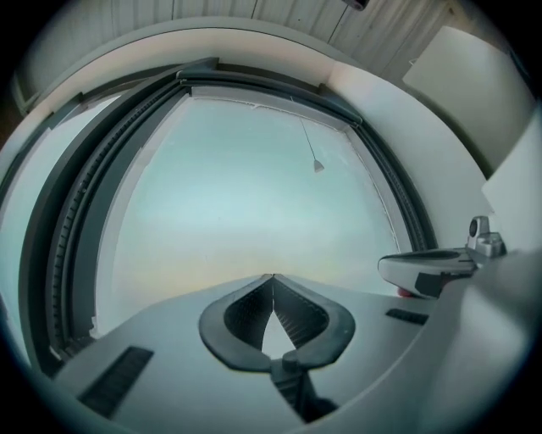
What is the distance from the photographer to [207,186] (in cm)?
22.6

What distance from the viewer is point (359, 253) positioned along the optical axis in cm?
25.8

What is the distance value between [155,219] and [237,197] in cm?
15.2

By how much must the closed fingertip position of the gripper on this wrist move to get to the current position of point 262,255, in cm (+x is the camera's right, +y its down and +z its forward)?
(-2.1, 1.3, 9.2)

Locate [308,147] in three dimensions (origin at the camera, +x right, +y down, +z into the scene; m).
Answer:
(0.123, -0.223, 0.382)

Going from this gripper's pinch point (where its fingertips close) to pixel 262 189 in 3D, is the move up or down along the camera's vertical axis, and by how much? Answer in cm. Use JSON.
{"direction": "up", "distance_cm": 10.6}

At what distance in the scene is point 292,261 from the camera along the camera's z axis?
21.0 centimetres

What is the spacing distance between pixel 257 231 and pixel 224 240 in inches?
2.23

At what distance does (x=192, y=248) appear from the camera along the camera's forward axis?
175 millimetres

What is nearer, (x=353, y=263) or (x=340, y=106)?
(x=353, y=263)

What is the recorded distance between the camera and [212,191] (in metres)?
0.224

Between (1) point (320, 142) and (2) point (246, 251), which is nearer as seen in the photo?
(2) point (246, 251)

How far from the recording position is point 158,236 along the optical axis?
16.5 cm

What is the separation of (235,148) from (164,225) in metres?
0.230

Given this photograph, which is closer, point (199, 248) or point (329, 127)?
point (199, 248)

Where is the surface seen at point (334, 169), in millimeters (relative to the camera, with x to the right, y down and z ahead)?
(197, -141, 365)

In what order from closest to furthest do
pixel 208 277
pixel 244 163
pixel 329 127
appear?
pixel 208 277 < pixel 244 163 < pixel 329 127

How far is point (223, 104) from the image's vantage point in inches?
14.94

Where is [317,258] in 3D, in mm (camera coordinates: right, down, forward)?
(86, 82, 224)

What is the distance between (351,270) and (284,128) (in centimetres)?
46.8

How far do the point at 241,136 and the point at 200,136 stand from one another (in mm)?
111

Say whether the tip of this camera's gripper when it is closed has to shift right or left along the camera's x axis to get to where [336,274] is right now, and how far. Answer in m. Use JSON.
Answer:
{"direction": "right", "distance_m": 0.119}

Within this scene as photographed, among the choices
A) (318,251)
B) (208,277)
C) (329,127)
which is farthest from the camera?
(329,127)

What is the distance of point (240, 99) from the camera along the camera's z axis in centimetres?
40.6

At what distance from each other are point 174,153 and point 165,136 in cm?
9.4

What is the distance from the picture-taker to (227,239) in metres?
0.197

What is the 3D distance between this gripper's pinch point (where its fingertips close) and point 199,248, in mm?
137
